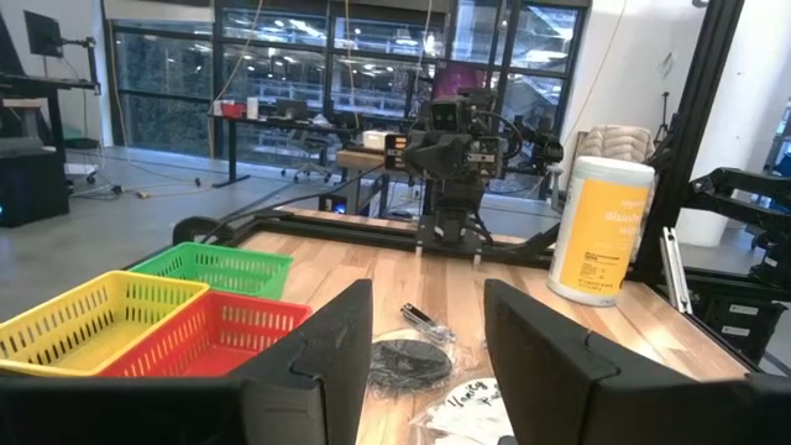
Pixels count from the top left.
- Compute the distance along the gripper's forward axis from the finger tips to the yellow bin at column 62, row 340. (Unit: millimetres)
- about 203 millimetres
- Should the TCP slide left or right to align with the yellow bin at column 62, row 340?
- left
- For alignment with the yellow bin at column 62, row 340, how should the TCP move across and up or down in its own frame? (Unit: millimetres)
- 314 millimetres to the left, then 163 millimetres down
